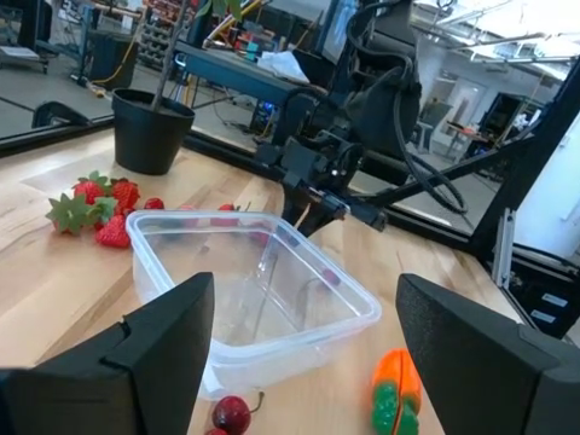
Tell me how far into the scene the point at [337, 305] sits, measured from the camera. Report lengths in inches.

14in

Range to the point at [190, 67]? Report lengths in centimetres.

103cm

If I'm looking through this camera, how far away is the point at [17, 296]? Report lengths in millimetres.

277mm

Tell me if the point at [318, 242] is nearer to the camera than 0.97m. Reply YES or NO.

YES

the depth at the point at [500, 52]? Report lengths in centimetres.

382cm

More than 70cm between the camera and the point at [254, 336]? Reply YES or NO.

NO

